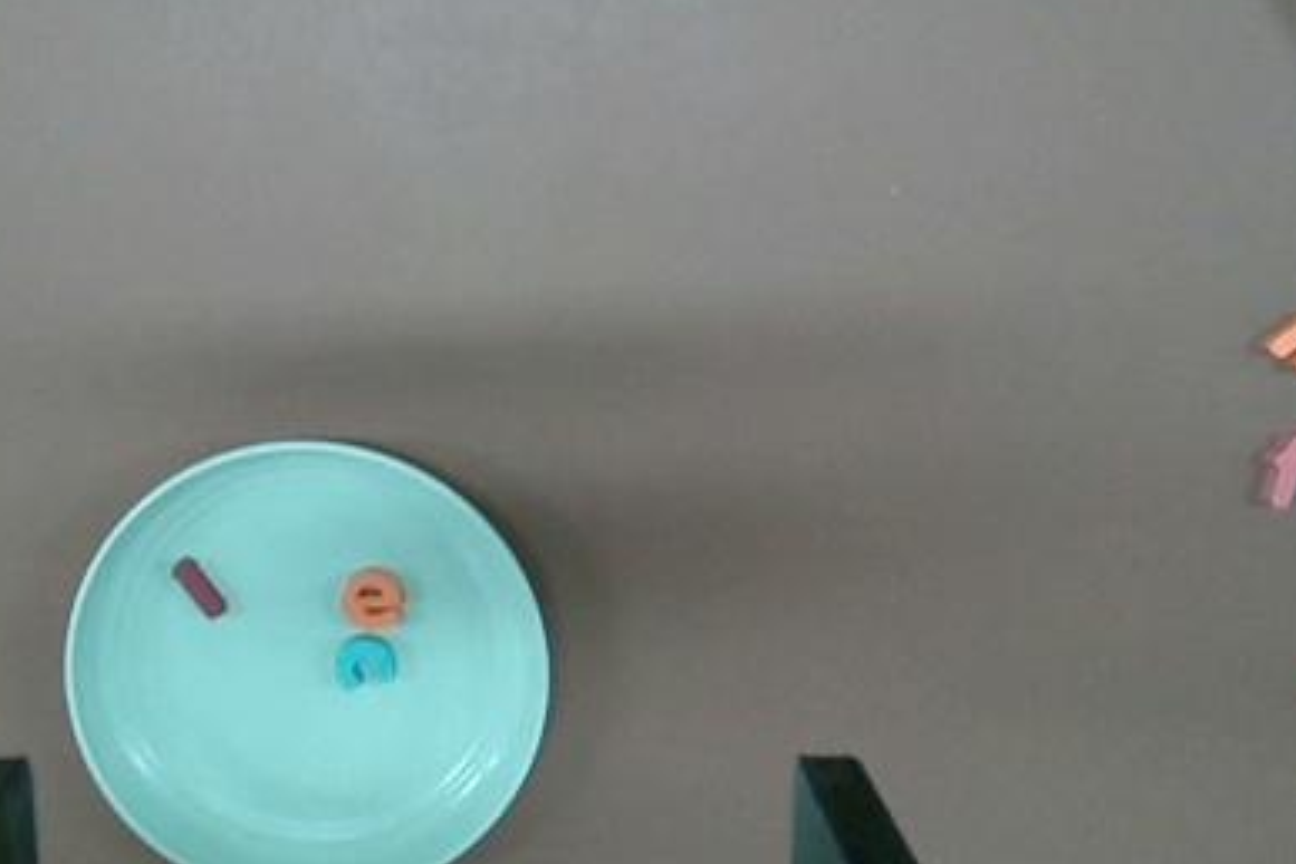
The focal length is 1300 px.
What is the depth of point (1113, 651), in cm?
55.3
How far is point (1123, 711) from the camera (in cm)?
55.6
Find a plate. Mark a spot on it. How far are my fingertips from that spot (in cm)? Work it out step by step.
Where the fingertips would meet: at (417, 786), depth ≈ 16.4 cm
Plate: at (276, 781), depth ≈ 55.2 cm
Ahead = object depth - fingertip depth = 55.2 - 16.4 = 38.8 cm
Right of the fingertips ≈ -8.5 cm
Down from the fingertips ≈ 14.5 cm
Distance = √(ahead² + right² + down²) = √(38.8² + (-8.5)² + 14.5²) = 42.3 cm
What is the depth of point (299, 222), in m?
0.531
